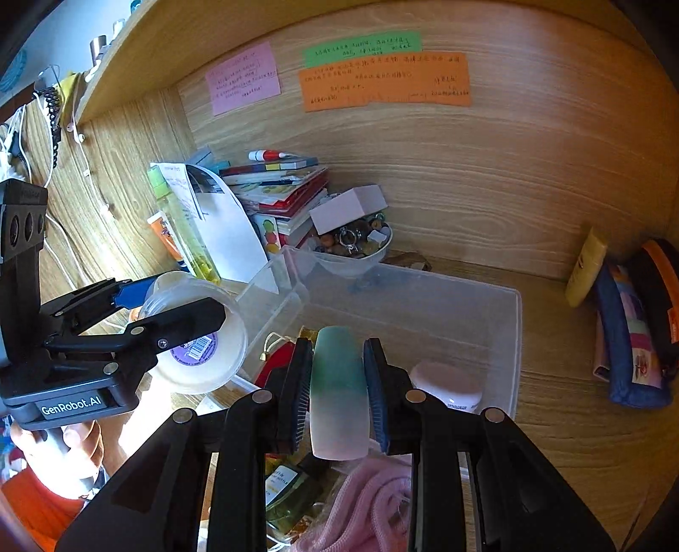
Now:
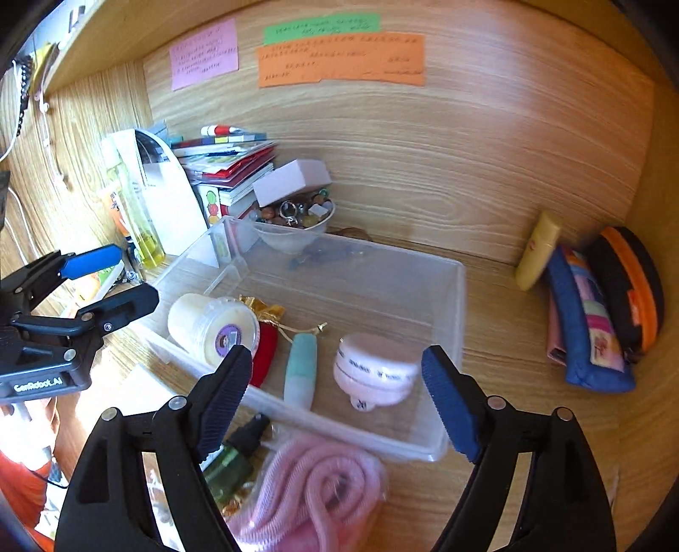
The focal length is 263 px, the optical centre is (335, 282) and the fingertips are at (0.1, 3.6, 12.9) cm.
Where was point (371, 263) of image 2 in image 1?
[430, 290]
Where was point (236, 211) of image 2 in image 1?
[295, 239]
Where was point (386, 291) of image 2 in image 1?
[445, 317]
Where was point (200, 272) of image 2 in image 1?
[261, 299]
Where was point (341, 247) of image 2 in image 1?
[400, 274]
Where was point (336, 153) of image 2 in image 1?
[389, 176]
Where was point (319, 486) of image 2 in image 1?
[385, 504]
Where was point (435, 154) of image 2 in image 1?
[484, 175]
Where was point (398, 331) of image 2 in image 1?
[458, 356]
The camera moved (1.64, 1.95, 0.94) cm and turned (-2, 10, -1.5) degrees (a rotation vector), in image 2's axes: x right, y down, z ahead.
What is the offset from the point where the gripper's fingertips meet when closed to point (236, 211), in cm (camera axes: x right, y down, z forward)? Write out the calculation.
In image 1: (295, 239)
Lens distortion: too large to triangulate
Depth ≈ 30.2 cm
Right of the camera ≈ -12.3 cm
Down from the camera ≈ -8.8 cm
From the fingertips = (right, down, depth) − fingertips = (-12.3, -8.8, 30.2) − (0.1, 3.6, 12.9) = (-12.4, -12.4, 17.3) cm
If I closed now, would that point be between the fingertips? no
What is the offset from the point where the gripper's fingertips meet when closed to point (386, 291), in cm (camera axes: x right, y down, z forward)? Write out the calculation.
In image 1: (445, 317)
Lens distortion: too large to triangulate
Depth ≈ 26.3 cm
Right of the camera = (x − centre x) × depth ÷ focal length = (386 − 335) × 26.3 ÷ 263 = 5.1 cm
Down from the camera = (y − centre y) × depth ÷ focal length = (291 − 282) × 26.3 ÷ 263 = 0.9 cm
From the fingertips = (right, down, depth) − fingertips = (5.1, 0.9, 26.3) − (0.1, 3.6, 12.9) = (5.0, -2.7, 13.4) cm
If I closed now, would that point be between the fingertips? no
